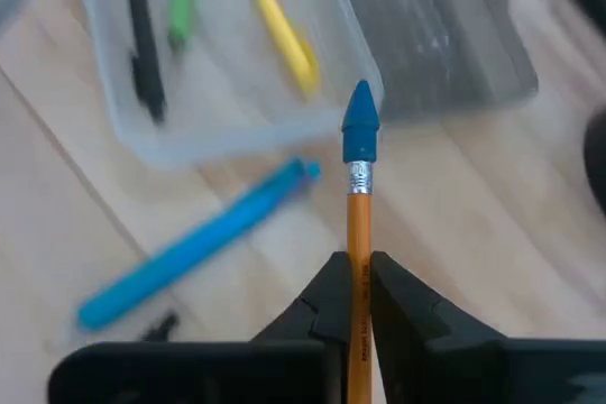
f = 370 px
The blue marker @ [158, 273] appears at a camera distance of 0.163 meters.
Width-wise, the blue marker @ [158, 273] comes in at 0.014 meters.
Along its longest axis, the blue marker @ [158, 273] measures 0.135 meters.
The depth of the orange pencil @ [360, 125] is 0.106 meters.
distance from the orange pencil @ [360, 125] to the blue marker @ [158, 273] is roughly 0.116 meters
